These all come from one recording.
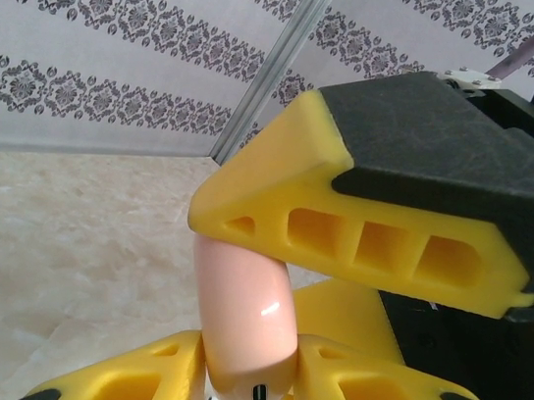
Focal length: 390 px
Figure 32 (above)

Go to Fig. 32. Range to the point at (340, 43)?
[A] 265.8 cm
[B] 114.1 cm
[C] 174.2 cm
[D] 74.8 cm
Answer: D
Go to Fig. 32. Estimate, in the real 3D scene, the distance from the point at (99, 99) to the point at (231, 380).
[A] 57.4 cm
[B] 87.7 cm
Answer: A
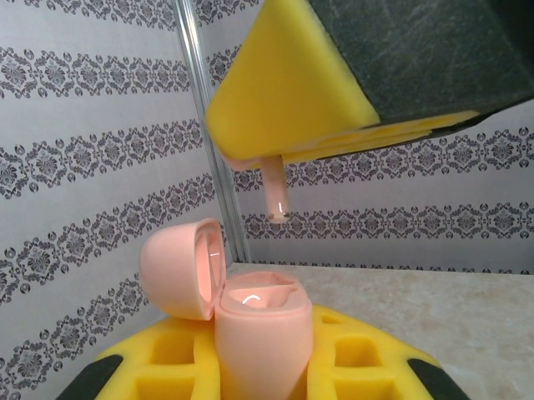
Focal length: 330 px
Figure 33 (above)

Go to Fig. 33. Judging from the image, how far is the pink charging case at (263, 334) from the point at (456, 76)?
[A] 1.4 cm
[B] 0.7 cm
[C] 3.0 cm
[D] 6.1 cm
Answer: D
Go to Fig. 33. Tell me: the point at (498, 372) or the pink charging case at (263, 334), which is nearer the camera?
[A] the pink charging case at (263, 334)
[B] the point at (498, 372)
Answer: A
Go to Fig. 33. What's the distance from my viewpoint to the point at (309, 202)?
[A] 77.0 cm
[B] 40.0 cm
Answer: A
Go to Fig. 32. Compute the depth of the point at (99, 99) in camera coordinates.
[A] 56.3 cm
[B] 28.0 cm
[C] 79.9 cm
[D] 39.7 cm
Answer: A
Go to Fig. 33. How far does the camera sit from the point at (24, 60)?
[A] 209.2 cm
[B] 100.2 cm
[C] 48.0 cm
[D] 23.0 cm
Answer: C
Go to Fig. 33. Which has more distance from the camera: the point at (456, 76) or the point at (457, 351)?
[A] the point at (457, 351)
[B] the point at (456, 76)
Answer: A
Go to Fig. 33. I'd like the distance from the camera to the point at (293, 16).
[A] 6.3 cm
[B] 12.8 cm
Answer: A
